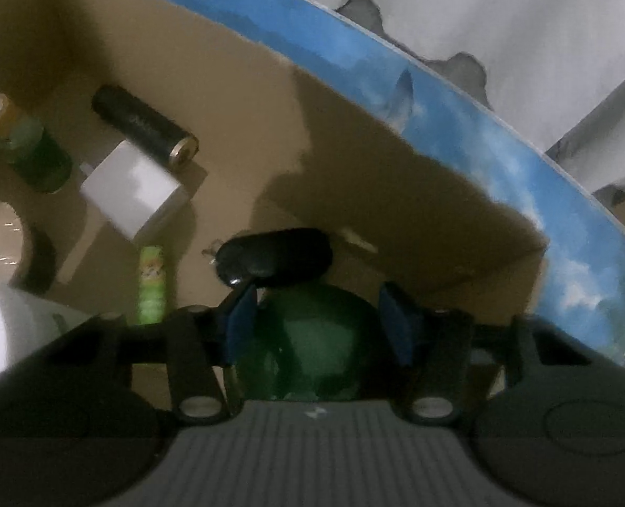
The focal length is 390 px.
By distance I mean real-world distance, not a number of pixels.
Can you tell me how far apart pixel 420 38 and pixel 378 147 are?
89.8cm

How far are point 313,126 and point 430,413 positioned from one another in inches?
5.20

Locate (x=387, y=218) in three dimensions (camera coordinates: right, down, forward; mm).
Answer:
(37, -17, 188)

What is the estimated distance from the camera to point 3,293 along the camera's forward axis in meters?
0.107

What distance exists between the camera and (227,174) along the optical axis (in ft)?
0.792

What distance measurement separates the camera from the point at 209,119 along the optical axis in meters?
0.203

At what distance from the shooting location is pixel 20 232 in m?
0.171

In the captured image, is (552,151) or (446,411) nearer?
(446,411)

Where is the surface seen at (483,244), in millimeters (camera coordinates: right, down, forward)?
(76, -2, 161)

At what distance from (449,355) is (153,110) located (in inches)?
9.09

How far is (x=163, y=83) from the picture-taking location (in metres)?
0.197

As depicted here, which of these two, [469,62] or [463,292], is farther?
[469,62]

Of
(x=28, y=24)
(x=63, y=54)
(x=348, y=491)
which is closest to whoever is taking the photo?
(x=348, y=491)

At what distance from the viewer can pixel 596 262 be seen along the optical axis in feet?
0.919

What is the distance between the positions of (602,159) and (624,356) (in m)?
0.606

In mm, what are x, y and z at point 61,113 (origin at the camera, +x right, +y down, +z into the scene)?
(-186, -97, 230)

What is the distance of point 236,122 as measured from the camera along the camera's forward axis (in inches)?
7.53

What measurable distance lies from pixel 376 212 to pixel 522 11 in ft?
2.529

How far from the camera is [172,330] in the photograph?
8.6 cm

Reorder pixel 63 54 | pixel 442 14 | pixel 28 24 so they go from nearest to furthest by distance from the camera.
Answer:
pixel 28 24, pixel 63 54, pixel 442 14

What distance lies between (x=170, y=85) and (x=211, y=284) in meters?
0.119

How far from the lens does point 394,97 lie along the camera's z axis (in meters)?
0.289

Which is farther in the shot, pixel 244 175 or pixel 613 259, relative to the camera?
pixel 613 259
